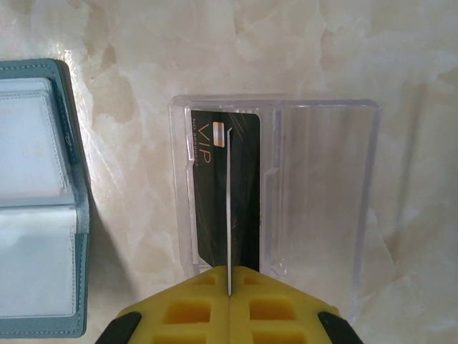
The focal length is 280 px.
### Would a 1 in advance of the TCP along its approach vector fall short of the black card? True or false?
true

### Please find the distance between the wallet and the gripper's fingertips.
5.0 in

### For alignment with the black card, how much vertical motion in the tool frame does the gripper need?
up 1.6 in

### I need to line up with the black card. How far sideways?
left 0.3 in

